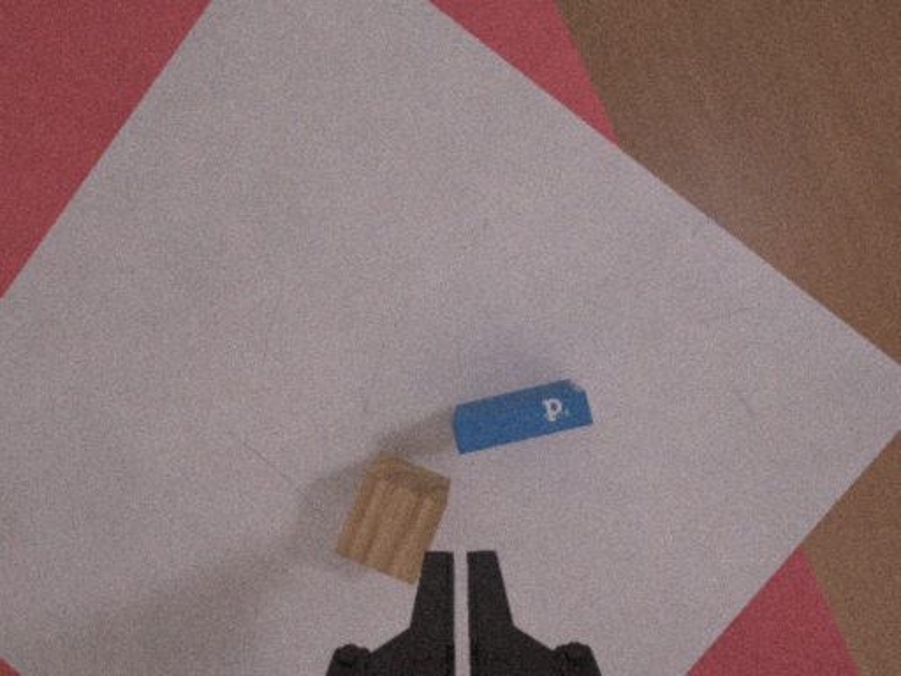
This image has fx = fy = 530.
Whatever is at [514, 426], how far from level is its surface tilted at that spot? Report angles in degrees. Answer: 0
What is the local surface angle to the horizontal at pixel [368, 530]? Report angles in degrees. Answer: 0
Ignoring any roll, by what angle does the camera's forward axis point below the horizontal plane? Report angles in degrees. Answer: 86
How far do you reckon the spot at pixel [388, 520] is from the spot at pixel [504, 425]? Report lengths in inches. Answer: 2.4
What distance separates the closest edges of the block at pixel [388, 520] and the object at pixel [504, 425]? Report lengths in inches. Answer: 0.9
